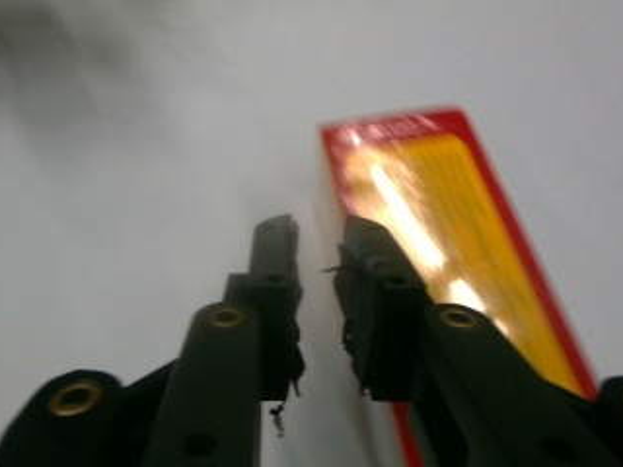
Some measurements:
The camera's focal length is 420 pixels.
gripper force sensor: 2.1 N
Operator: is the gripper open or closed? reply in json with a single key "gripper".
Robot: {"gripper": "open"}
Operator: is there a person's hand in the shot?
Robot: no, there isn't
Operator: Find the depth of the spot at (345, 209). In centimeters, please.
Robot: 13.9
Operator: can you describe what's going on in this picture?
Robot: a black two-fingered gripper is reaching over a plain, pale surface. beside and partly under its right finger is a shiny, flat-looking red and yellow package with bright glare on it. the photo is a bit blurry, and there's a soft grey shadow in the top left.
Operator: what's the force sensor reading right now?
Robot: 2.1 N
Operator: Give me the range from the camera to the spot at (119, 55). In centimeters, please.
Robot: 23.7
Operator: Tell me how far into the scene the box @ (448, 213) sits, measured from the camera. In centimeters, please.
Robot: 14.0
